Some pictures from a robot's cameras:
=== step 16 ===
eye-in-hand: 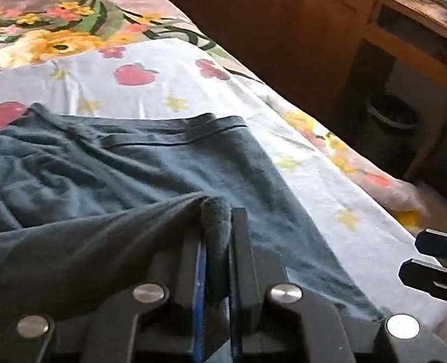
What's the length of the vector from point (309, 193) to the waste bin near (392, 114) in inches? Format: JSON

{"value_in": 53.5}

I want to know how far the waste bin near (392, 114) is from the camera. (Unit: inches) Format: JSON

{"value_in": 59.2}

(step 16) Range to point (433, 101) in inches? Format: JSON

{"value_in": 56.7}

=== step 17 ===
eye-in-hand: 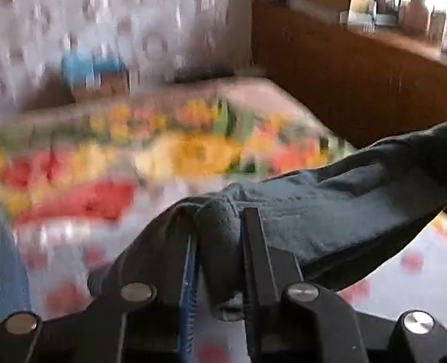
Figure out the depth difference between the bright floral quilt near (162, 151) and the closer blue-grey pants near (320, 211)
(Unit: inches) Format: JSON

{"value_in": 38.9}

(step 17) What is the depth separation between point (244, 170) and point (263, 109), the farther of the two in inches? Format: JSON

{"value_in": 12.0}

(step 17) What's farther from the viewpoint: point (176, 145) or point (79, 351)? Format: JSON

{"value": "point (176, 145)"}

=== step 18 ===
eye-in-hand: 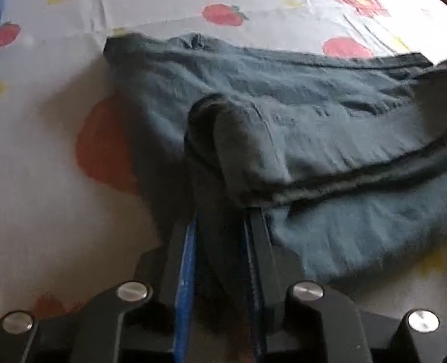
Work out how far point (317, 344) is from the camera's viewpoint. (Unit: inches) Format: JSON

{"value_in": 2.7}

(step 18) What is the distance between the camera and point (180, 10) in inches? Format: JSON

{"value_in": 10.3}

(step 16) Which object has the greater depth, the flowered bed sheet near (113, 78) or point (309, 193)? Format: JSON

{"value": "flowered bed sheet near (113, 78)"}

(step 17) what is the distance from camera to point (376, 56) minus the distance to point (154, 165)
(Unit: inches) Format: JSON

{"value_in": 15.7}

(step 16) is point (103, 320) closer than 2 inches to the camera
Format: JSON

{"value": false}

